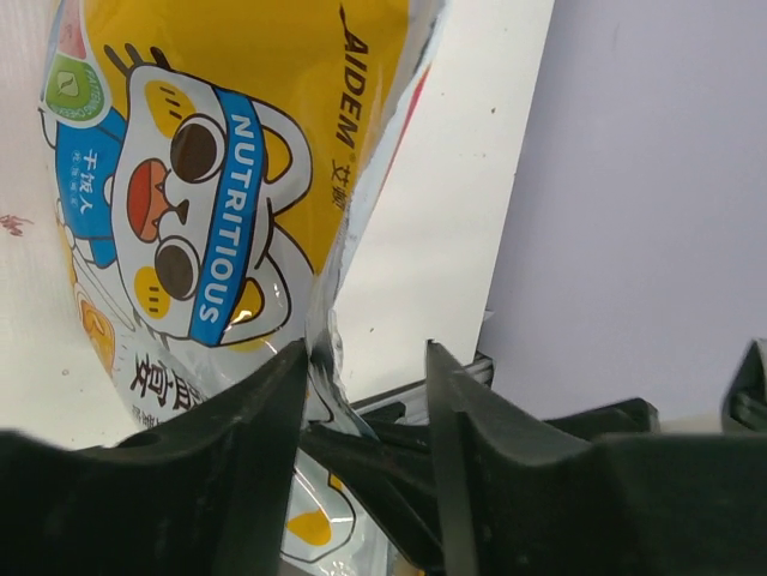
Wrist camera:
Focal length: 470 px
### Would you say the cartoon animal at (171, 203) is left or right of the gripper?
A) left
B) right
A

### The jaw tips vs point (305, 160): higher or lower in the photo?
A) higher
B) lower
B

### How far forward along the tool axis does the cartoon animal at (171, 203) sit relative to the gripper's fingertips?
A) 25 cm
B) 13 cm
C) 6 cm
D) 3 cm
C

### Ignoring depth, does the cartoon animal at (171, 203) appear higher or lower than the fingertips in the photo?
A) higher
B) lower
A

